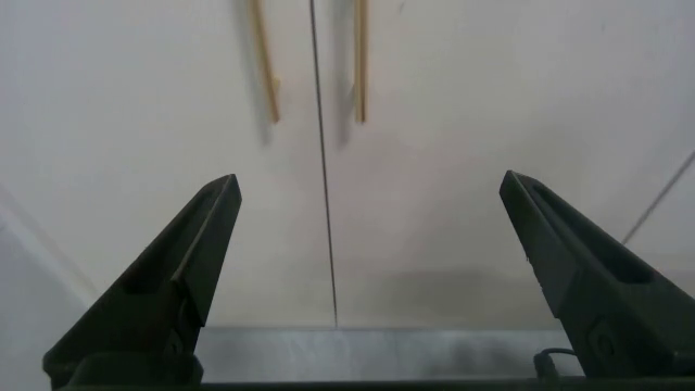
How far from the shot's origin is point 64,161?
35.1cm

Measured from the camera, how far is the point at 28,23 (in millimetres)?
261

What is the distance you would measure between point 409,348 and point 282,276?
0.404 meters

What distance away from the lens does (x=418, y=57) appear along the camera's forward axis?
0.278m

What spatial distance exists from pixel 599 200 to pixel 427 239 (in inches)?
7.76

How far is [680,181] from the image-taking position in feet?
1.223

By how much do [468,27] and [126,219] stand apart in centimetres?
41.5

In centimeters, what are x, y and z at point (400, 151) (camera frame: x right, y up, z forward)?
(5.2, 4.7, 34.2)

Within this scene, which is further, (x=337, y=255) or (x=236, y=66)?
(x=337, y=255)

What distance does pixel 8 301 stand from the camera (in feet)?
1.650

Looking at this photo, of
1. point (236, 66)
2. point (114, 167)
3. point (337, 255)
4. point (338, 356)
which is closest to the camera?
point (236, 66)

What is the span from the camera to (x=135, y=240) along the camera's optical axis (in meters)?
0.446

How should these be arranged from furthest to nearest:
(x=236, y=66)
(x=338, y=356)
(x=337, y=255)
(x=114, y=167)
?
(x=338, y=356) > (x=337, y=255) > (x=114, y=167) > (x=236, y=66)

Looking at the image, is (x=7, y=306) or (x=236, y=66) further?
(x=7, y=306)

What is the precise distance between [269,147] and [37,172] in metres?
0.250

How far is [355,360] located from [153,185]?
54.9cm

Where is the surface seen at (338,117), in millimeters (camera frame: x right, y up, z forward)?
(-7, 74, 316)

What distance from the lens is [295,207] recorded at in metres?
0.400

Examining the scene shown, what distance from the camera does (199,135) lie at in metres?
0.329

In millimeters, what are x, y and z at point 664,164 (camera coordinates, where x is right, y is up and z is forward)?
(327, 36, 355)

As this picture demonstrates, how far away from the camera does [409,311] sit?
0.583 metres

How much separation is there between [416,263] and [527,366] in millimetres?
444

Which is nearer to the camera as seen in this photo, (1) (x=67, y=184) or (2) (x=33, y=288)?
(1) (x=67, y=184)
